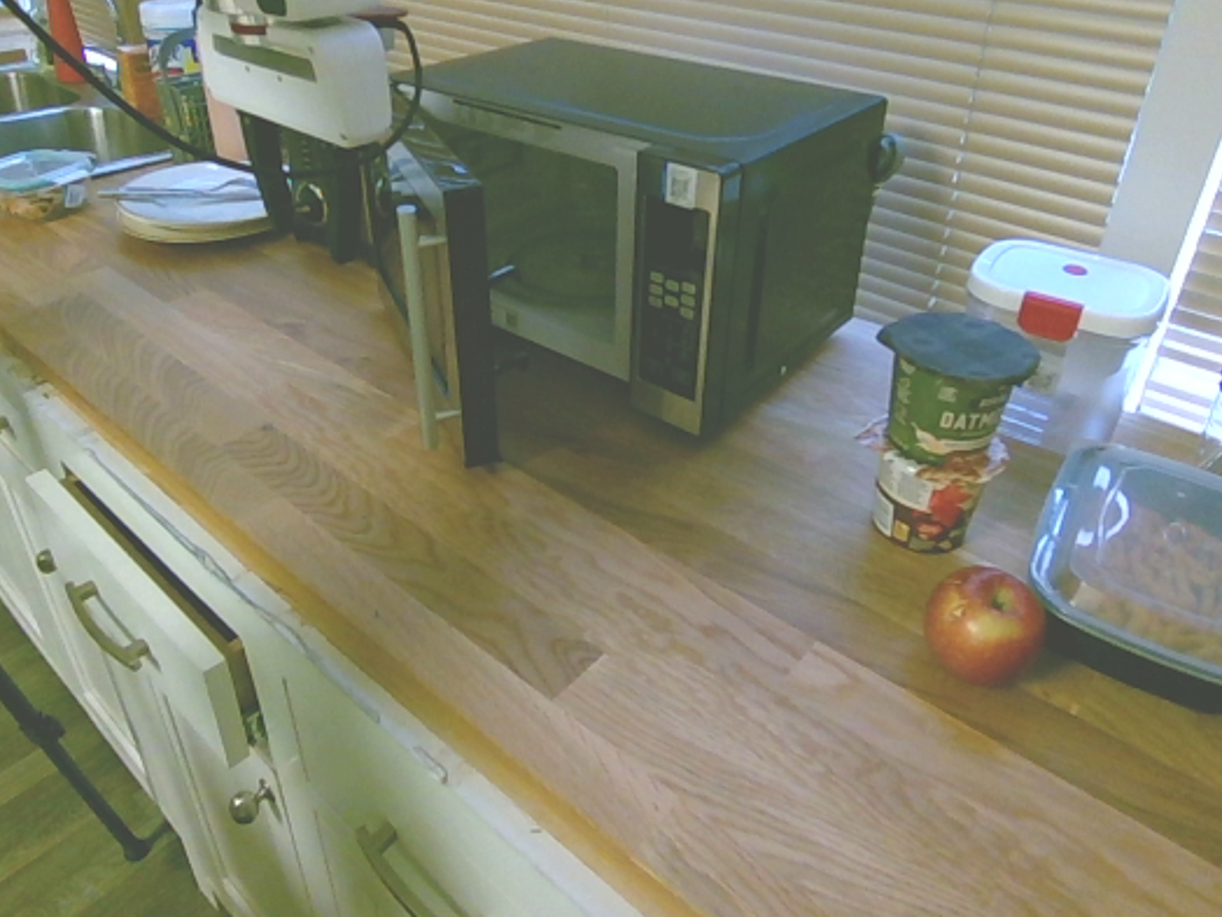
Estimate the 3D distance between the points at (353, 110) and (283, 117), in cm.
8.4
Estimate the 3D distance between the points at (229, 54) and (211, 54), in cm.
3.0
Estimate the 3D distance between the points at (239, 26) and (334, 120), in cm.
9.8
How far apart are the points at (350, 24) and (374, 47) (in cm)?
1.9
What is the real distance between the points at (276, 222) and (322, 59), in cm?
19.6
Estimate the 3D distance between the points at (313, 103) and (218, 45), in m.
0.130
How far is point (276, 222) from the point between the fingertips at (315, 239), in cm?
4.2
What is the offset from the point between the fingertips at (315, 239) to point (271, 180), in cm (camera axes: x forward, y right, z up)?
0.1, -3.4, 4.5
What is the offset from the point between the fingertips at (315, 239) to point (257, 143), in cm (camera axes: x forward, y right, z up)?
-1.4, -4.0, 7.0
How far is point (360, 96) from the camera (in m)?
0.581
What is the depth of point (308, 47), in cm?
56.5
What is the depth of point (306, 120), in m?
0.613
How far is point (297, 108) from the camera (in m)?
0.617
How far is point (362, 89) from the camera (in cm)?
58.0
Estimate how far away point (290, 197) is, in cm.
72.4
